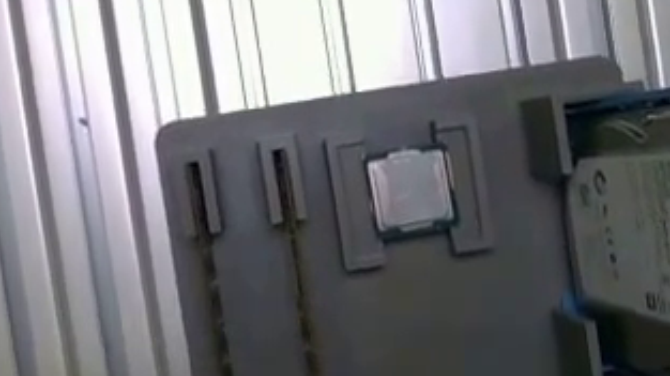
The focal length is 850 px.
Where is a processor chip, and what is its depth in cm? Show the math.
Pixel: (409, 191)
Edges: (405, 151), (417, 231)
Span in the image = √((417 − 405)² + (231 − 151)²) = 81 px
Physical span ≈ 3.4 cm
Depth = focal length × physical span / span in the image = 850 × 3.4 / 81 = 35.7 cm
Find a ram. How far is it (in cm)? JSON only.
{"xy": [298, 308], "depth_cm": 36.4}
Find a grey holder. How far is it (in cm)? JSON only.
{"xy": [431, 349], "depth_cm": 36.8}
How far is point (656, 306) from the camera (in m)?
0.298
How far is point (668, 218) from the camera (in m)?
0.279
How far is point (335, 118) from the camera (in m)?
0.365
